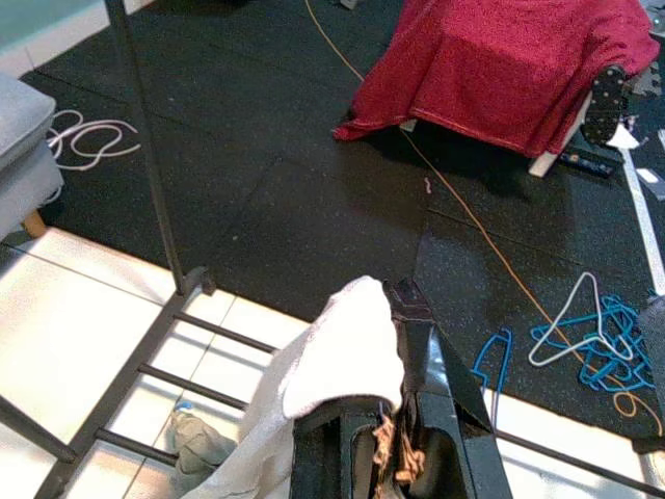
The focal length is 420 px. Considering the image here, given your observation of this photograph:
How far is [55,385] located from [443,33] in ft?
3.702

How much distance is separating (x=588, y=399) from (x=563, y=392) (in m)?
0.059

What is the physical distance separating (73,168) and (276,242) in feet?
1.813

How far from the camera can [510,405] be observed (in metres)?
0.904

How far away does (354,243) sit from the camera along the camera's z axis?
1.083 metres

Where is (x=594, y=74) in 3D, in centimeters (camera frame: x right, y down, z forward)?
(59.8, -38.9, 95.6)

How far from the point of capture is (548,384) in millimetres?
947

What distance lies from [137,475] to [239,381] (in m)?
0.227

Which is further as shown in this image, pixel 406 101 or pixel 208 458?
pixel 406 101

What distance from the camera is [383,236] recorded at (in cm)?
111.6

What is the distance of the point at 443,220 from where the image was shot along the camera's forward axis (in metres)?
1.194

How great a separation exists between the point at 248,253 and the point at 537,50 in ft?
2.812

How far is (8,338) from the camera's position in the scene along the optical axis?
2.629ft

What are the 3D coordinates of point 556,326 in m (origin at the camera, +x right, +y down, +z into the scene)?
(0.553, 0.203, 1.038)

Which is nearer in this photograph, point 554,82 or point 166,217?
point 166,217

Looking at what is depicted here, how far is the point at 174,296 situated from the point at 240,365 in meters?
0.201

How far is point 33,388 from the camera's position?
756mm

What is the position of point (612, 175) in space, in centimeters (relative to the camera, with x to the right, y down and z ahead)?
(98.0, -24.4, 146.9)

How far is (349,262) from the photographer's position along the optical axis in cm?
104.6

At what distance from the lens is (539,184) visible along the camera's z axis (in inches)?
54.01
